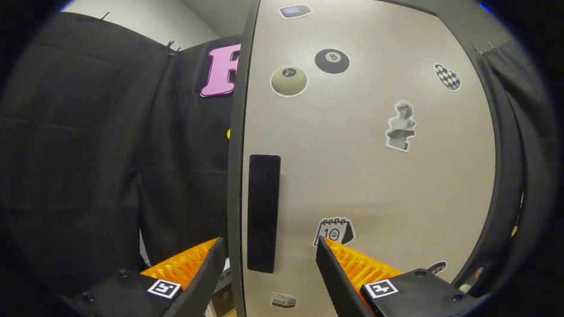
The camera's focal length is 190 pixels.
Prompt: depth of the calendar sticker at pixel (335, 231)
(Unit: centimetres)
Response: 18.9 cm

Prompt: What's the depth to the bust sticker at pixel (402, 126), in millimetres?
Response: 182 mm

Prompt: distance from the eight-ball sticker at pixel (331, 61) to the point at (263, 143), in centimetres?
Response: 14.0 cm

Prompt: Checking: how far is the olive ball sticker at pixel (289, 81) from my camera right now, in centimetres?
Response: 20.8 cm

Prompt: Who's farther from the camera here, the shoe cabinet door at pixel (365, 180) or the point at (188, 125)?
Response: the point at (188, 125)

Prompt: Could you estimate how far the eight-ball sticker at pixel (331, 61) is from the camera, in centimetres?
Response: 20.1 cm

